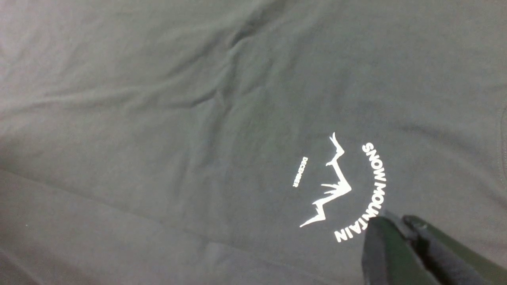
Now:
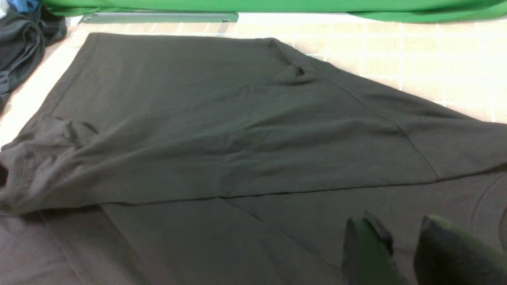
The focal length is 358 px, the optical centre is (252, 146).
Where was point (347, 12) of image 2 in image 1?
out of view
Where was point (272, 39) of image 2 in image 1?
out of view
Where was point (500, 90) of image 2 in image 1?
out of view
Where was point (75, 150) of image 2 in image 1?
out of view
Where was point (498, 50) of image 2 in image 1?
out of view
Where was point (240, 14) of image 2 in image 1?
out of view
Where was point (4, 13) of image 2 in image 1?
out of view
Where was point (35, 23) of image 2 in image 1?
out of view
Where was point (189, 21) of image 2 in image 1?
out of view
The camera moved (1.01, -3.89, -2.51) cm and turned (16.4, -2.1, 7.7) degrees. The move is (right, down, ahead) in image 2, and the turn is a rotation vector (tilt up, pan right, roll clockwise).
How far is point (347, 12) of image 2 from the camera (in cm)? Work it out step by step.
Match in image 1: out of view, so can't triangulate
Estimated depth ~ 50.3 cm
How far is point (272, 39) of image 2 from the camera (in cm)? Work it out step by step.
Match in image 1: out of view, so can't triangulate
Estimated depth ~ 49.0 cm
